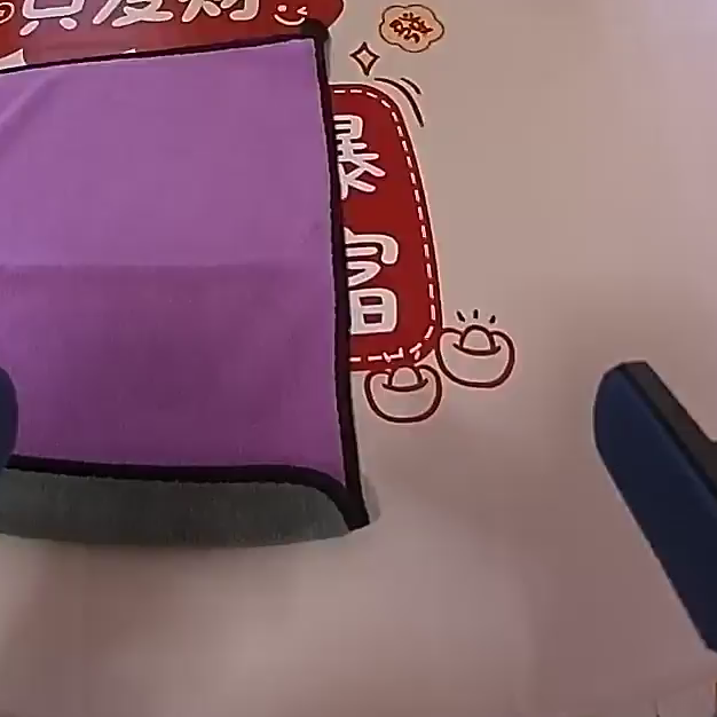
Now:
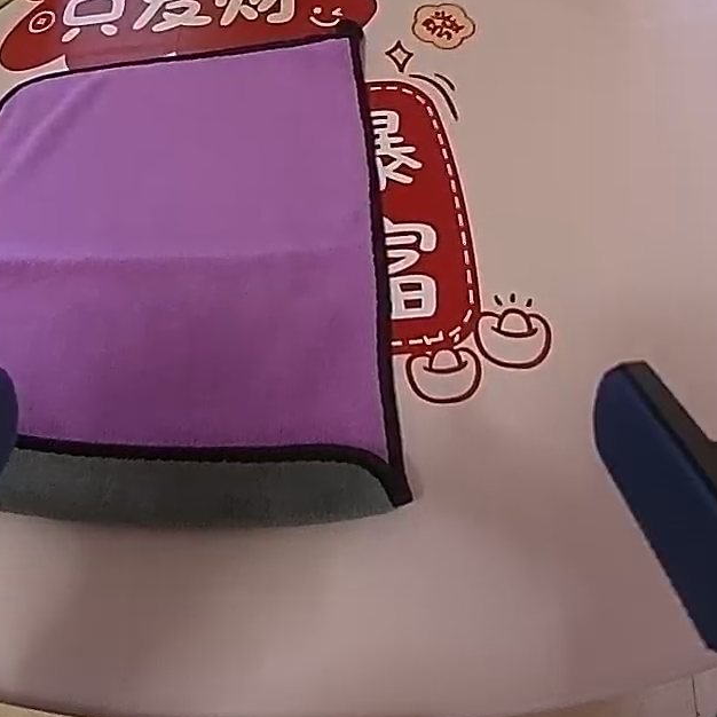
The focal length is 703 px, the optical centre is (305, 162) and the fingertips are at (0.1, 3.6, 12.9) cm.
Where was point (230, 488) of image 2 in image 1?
[186, 508]
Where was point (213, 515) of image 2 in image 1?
[169, 535]
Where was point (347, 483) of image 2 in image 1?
[303, 505]
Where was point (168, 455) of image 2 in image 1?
[121, 473]
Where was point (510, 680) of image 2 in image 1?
[476, 701]
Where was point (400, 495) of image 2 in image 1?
[356, 518]
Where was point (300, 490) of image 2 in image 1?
[256, 512]
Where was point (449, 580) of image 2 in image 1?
[411, 601]
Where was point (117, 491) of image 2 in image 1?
[69, 509]
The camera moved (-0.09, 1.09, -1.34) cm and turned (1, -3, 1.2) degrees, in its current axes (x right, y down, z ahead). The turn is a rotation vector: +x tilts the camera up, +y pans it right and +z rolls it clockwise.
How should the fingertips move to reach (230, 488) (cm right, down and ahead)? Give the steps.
Same point in image 1: (186, 508)
Lens distortion: too large to triangulate
Depth ≈ 30.8 cm
Right of the camera ≈ -3.6 cm
Down from the camera ≈ 15.6 cm
Offset = (right, down, depth) - fingertips = (-3.6, 15.6, 30.8) - (0.1, 3.6, 12.9) = (-3.7, 12.0, 17.9) cm
Would closing now pinch that exact spot? no
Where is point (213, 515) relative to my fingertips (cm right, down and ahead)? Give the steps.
Same point in image 1: (169, 535)
Lens distortion: too large to triangulate
Depth ≈ 30.5 cm
Right of the camera ≈ -4.4 cm
Down from the camera ≈ 17.0 cm
Offset = (right, down, depth) - fingertips = (-4.4, 17.0, 30.5) - (0.1, 3.6, 12.9) = (-4.5, 13.4, 17.6) cm
Would closing now pinch that exact spot? no
